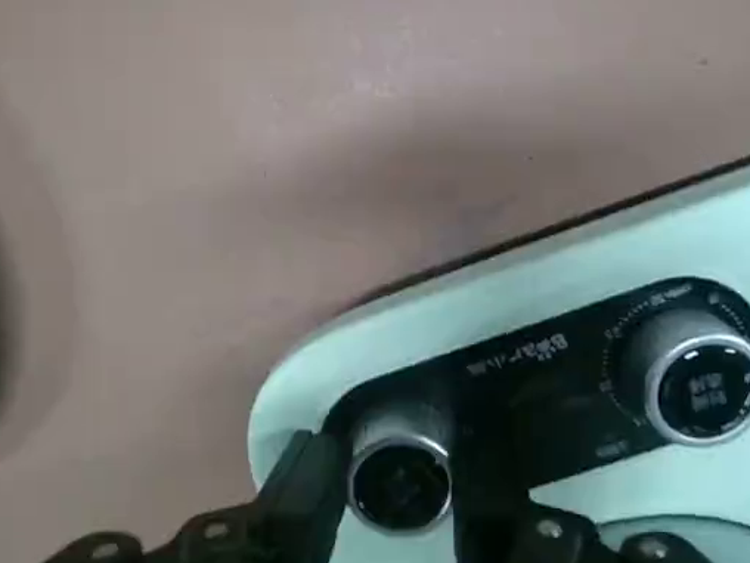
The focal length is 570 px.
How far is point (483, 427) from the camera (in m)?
0.170
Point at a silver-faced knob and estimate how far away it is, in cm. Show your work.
Location: (399, 476)
Opposite edges: (398, 534), (401, 404)
Size in pixels = √((401 - 398)² + (534 - 404)²) = 130 px
Physical size ≈ 3.5 cm
Distance = focal length × physical size / size in pixels = 570 × 3.5 / 130 = 15.3 cm
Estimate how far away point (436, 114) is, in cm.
20.1
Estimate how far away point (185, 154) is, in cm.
20.4
